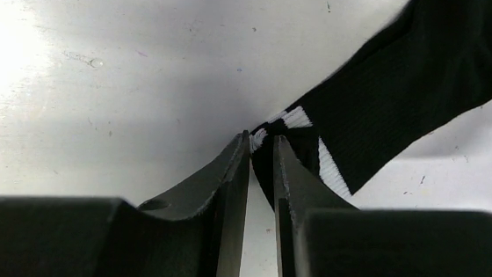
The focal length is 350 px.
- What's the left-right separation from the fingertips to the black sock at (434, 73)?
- right: 9.2 cm
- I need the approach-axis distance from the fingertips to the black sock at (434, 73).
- 5.1 cm
